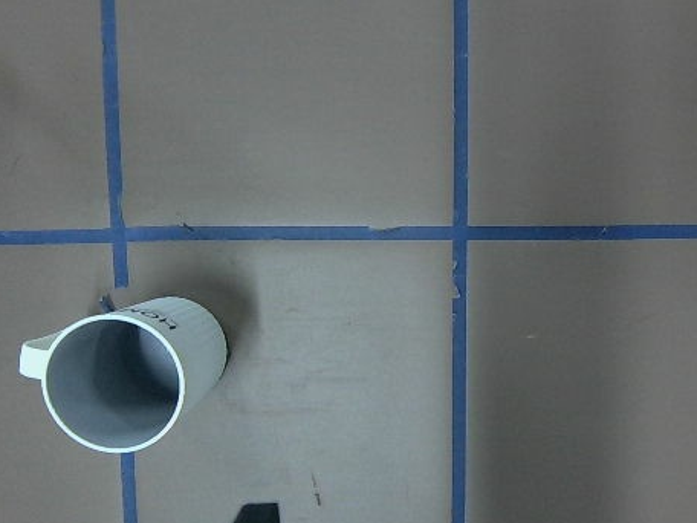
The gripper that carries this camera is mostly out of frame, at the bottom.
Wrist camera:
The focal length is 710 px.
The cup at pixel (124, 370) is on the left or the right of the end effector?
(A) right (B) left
(B) left

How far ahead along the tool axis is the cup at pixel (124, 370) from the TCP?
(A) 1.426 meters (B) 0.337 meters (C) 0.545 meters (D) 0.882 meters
(B) 0.337 meters

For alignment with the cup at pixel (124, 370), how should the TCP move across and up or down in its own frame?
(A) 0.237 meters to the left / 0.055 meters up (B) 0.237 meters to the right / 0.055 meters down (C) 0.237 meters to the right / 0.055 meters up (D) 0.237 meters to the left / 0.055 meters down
(D) 0.237 meters to the left / 0.055 meters down

